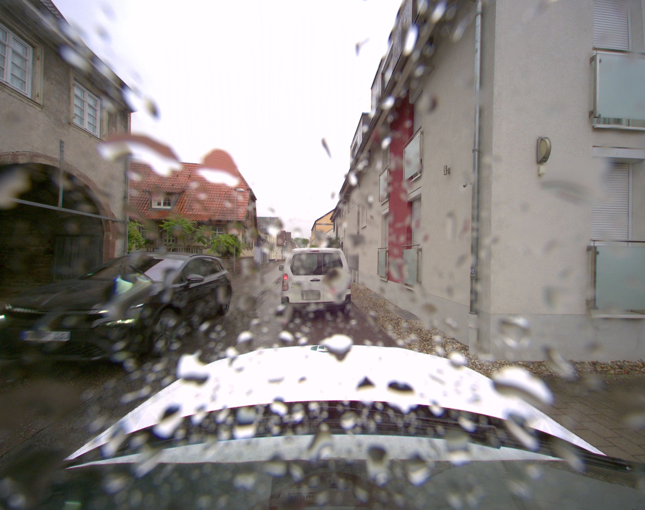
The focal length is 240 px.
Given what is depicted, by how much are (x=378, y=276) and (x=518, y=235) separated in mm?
6159

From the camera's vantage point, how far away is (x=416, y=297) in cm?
616

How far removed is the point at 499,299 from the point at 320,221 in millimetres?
51630

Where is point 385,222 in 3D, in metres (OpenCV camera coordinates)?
(2.29, -1.20, 9.39)

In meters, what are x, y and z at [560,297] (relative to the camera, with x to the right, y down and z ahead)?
(3.61, 0.67, 3.74)

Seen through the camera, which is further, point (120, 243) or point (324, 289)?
point (120, 243)

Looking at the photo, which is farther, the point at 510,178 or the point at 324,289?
the point at 324,289

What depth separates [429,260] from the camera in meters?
5.51

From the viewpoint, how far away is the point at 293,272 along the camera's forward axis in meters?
5.85

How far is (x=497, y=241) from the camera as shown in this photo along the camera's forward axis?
3700 millimetres

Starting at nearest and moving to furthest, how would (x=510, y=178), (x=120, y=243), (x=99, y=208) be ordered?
(x=510, y=178) → (x=99, y=208) → (x=120, y=243)

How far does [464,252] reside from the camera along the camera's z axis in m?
4.27

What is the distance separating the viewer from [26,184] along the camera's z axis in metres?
8.09

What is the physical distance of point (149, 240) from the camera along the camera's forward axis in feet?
59.6

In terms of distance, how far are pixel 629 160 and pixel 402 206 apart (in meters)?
4.21

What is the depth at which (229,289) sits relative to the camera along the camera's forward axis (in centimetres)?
686

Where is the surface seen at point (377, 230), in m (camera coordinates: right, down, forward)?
(2.09, -0.94, 9.93)

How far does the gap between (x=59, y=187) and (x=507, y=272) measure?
42.1 ft

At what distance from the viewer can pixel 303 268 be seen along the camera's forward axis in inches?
232

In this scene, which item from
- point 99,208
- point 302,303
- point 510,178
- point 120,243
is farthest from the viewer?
point 120,243

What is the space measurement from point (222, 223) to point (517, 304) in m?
19.0

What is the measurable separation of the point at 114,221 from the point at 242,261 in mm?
11998

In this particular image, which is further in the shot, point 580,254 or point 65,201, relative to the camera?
point 65,201
